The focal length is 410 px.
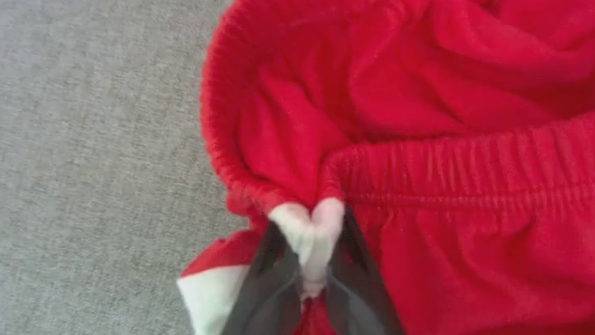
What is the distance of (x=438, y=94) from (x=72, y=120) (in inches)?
5.67

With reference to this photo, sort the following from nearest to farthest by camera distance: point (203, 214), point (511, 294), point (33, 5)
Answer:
1. point (511, 294)
2. point (203, 214)
3. point (33, 5)

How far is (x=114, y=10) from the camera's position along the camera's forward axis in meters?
0.175

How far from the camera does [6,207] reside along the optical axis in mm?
172

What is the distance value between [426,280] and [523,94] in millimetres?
66

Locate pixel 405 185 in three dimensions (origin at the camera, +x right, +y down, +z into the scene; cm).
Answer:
(3.1, 0.5, 11.4)

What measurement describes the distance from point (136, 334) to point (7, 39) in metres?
0.143

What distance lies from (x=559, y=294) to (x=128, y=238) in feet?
0.471

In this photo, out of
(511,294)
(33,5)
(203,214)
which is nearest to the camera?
(511,294)

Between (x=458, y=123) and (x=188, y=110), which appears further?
(x=188, y=110)

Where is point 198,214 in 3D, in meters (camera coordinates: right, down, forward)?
(-0.036, 0.017, 0.152)

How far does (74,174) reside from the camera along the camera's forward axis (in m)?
0.166

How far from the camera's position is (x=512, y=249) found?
0.363ft

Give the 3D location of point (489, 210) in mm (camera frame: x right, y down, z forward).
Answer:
(55, 13, 111)

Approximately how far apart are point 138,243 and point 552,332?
0.457 ft

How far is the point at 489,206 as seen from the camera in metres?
0.111

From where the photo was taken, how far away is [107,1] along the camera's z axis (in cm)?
17.7

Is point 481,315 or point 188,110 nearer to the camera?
point 481,315

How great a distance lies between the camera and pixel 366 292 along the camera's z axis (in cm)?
7.4

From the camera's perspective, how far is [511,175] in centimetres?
10.6

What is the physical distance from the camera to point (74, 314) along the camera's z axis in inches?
6.16

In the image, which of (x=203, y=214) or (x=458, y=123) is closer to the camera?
(x=458, y=123)

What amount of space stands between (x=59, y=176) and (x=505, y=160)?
0.536ft
